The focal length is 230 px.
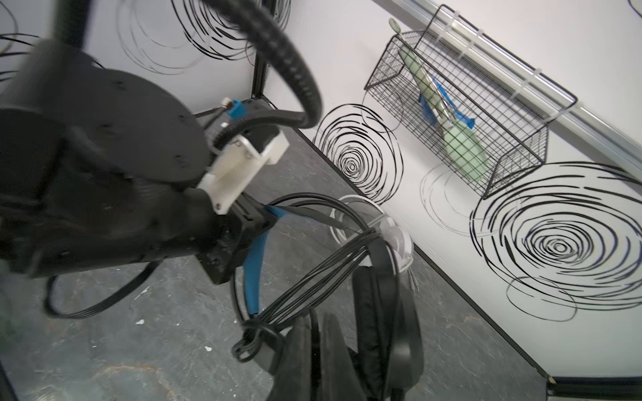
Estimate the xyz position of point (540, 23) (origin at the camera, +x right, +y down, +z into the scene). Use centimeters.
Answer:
(35.7, -25.9, 35.3)

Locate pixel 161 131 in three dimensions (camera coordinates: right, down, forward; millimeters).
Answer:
(-73, -30, 108)

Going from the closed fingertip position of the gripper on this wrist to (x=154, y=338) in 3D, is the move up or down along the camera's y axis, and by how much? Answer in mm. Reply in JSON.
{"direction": "down", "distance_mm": 161}

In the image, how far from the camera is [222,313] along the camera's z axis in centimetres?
41.2

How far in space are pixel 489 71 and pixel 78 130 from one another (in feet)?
1.76

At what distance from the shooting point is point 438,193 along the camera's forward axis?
0.59m

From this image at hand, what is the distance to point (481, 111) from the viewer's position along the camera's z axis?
16.94 inches

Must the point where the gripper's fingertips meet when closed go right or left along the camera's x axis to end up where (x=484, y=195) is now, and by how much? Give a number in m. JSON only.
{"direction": "right", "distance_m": 0.269}

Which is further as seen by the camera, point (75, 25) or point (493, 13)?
point (493, 13)

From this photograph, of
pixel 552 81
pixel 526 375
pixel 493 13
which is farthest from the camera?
pixel 526 375

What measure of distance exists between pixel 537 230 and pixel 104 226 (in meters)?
0.69

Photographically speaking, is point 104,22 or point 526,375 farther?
point 526,375

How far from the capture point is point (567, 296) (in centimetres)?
49.7

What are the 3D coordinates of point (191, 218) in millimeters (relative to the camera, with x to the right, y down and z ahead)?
(-99, 15, 181)

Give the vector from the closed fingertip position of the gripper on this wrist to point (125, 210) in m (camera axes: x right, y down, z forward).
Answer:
(-0.086, -0.046, 0.010)

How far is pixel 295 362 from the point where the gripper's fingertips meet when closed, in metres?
0.03

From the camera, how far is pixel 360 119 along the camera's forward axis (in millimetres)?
645

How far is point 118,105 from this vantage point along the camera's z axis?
9.7cm

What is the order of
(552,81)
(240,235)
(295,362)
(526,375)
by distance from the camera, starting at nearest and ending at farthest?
(295,362)
(240,235)
(552,81)
(526,375)

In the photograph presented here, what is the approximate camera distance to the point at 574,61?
0.35m

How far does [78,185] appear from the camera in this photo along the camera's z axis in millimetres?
92

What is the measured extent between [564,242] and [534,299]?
0.557ft

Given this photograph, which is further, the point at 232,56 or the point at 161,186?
the point at 232,56

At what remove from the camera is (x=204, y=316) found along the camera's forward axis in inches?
15.79

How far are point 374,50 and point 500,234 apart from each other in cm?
51.1

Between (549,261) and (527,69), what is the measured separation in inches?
15.27
